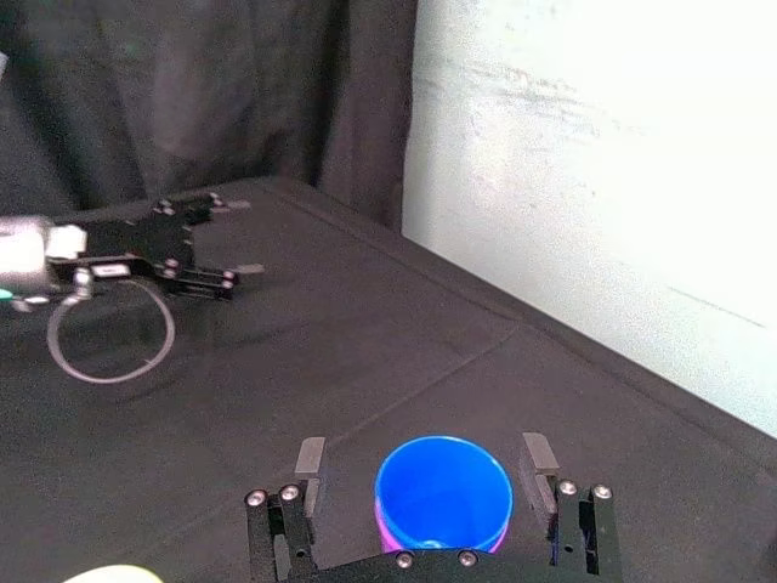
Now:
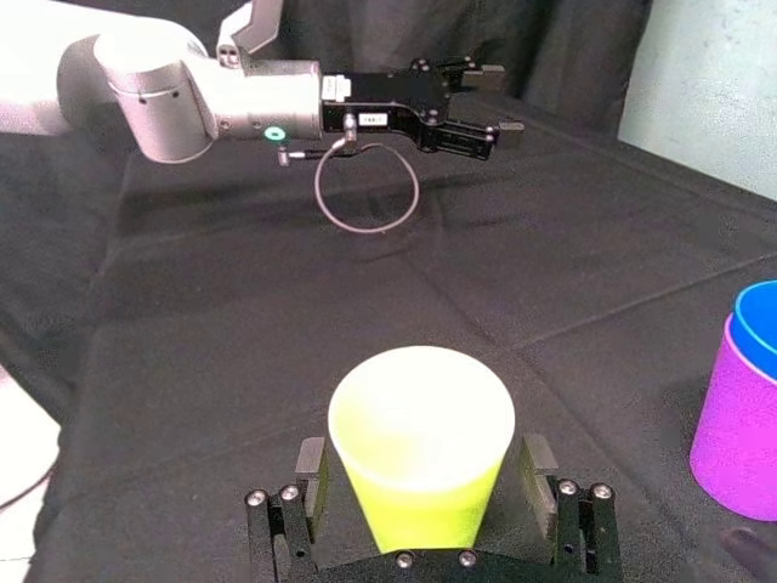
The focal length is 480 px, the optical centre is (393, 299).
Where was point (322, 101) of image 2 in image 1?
[49, 259]
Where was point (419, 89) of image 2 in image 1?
[157, 237]
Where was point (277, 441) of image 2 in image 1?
out of view
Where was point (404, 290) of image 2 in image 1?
[161, 434]
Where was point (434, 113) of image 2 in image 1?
[171, 263]
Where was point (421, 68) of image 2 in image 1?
[163, 211]
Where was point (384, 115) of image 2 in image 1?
[120, 266]
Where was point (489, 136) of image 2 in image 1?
[227, 282]
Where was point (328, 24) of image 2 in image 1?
[101, 119]
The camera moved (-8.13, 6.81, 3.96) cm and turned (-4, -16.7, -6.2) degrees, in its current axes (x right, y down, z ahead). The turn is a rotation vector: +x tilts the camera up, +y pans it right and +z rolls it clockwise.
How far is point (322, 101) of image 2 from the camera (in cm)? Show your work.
Match in image 1: (49, 259)
Lens distortion: small
Corrected for the turn = (49, 259) rotated by (4, 16.7, 6.2) degrees = (233, 208)
Parallax in y = 208 - 101 = 107 px
Pixels from centre = 208 - 299 = -91 px
Depth = (focal length * move down - pixels from centre * move ahead) / parallax = (480 * 6.81 - (-91) * 3.96) / 107 = (3268.8 - (-360.36)) / 107 = 3629.16 / 107 = 33.9 cm
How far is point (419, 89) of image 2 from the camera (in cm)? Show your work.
Match in image 1: (157, 237)
Lens distortion: small
Corrected for the turn = (157, 237) rotated by (4, 16.7, 6.2) degrees = (320, 193)
Parallax in y = 193 - 89 = 104 px
Pixels from centre = 193 - 299 = -106 px
Depth = (focal length * move down - pixels from centre * move ahead) / parallax = (480 * 6.81 - (-106) * 3.96) / 104 = (3268.8 - (-419.76)) / 104 = 3688.56 / 104 = 35.5 cm
